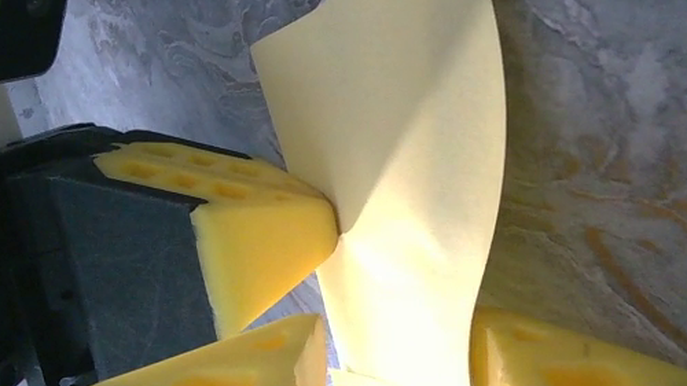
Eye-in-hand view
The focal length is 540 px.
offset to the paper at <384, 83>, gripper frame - 0 cm to the left; 3 cm up; 4 cm forward
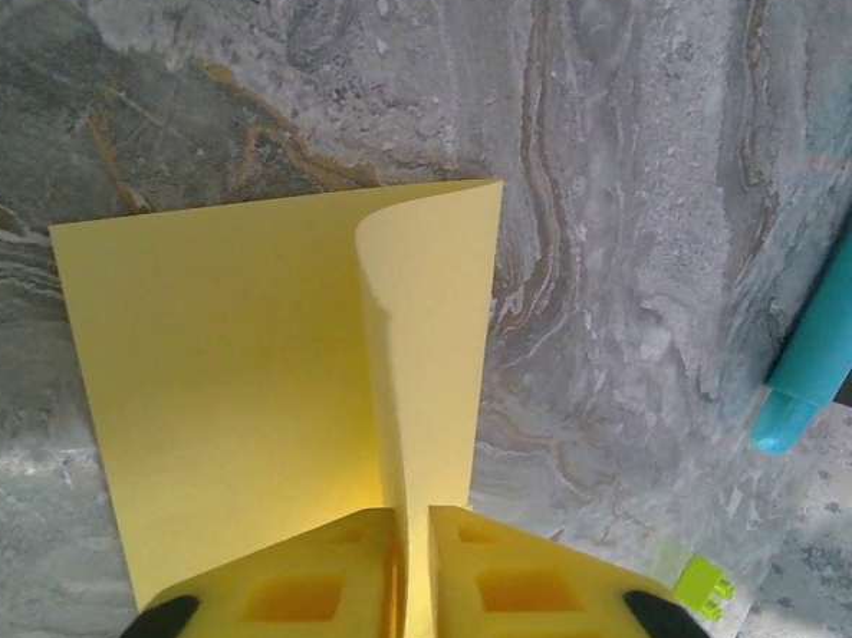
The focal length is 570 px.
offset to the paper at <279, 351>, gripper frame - 3 cm to the left; 2 cm up; 3 cm forward
